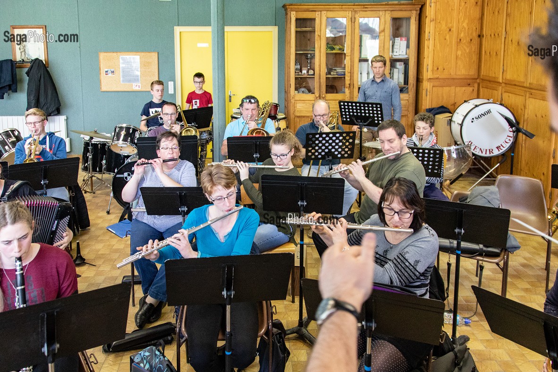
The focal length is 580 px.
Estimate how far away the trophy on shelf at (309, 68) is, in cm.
950.8
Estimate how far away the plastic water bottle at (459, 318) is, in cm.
405.5
